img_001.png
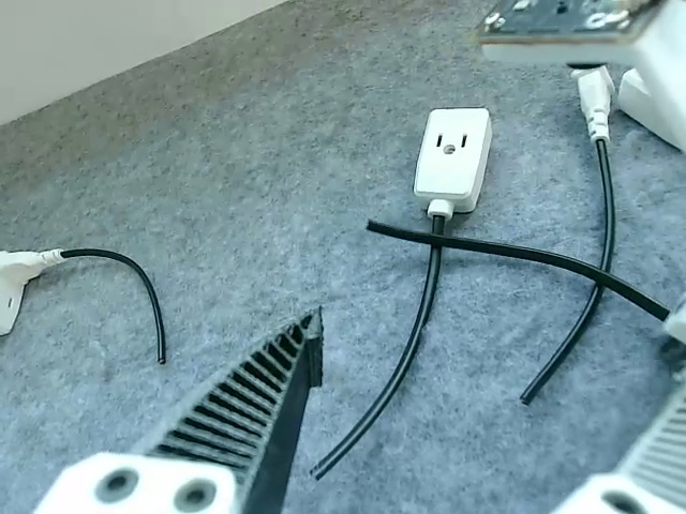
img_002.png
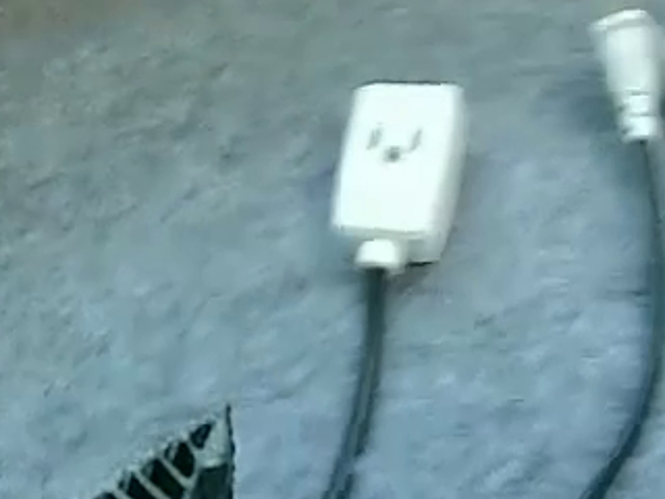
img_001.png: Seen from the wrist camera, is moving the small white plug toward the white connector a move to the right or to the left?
Left.

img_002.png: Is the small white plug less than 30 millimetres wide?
Yes.

